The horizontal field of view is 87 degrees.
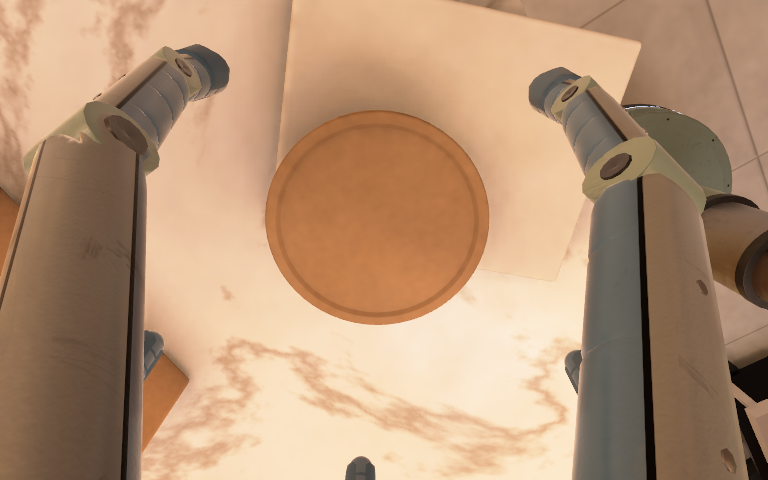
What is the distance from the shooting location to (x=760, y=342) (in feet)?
4.680

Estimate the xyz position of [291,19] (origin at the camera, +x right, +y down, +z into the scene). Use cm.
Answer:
(-4.7, -11.1, 20.5)

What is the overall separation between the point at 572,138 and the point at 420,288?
0.393 ft

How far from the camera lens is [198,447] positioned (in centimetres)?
33.1

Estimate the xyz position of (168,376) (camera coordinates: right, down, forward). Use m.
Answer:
(-0.153, 0.097, 0.289)

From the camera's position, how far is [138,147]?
0.223 ft

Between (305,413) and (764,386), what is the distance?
1.788 meters

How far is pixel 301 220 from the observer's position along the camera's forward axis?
190 mm

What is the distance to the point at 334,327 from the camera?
11.56 inches

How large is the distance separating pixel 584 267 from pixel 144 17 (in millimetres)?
309

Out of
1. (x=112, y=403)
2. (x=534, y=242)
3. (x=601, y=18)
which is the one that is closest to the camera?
(x=112, y=403)

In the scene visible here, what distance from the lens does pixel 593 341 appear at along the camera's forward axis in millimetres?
51

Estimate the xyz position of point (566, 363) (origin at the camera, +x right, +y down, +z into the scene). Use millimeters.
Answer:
(82, 55, 183)

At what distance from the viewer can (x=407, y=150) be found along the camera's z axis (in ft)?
0.587

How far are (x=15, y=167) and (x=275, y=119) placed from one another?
166 mm

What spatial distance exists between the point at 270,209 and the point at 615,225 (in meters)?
0.152

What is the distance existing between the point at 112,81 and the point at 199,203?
0.272ft

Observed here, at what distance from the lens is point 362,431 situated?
0.326 metres

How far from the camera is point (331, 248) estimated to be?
0.194m

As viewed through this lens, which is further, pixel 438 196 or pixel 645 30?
pixel 645 30

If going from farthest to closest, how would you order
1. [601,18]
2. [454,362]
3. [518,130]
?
[601,18], [454,362], [518,130]

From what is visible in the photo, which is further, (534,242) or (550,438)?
(550,438)
